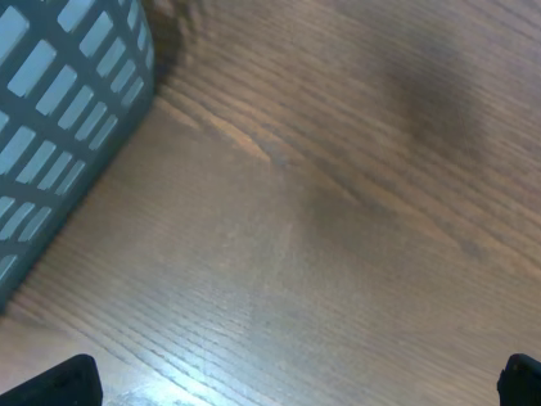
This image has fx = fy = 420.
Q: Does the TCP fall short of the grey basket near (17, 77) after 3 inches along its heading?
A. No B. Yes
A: B
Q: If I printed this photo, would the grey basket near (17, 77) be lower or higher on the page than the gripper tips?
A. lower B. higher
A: B
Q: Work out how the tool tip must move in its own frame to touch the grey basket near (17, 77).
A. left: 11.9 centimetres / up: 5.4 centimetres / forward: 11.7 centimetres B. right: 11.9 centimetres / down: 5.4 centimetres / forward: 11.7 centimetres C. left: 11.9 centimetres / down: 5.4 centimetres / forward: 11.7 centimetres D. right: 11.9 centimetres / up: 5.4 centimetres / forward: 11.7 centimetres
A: A
